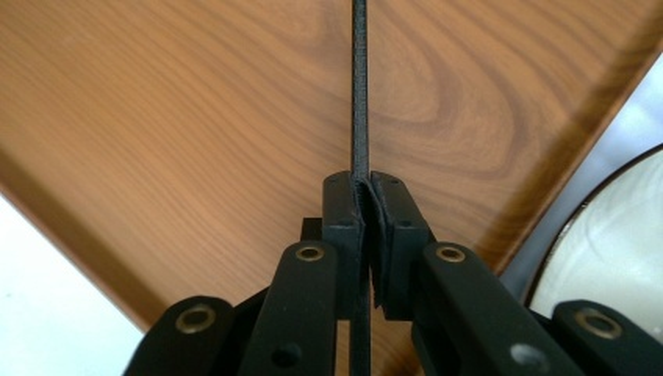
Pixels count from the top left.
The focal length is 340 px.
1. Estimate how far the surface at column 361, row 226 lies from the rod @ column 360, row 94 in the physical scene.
1.7 in
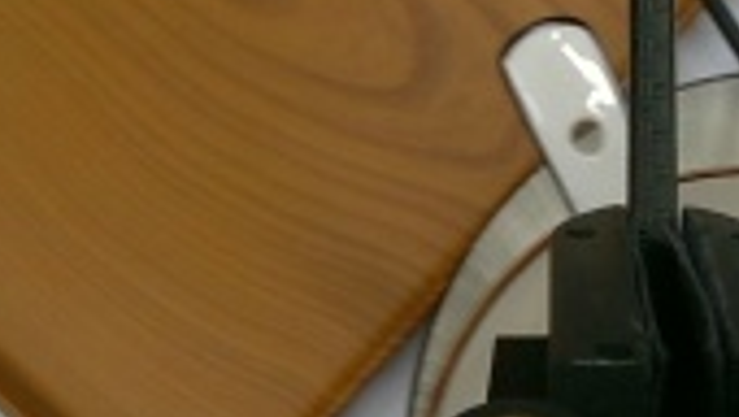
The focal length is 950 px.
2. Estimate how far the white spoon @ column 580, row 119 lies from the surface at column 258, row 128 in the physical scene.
4.7 in
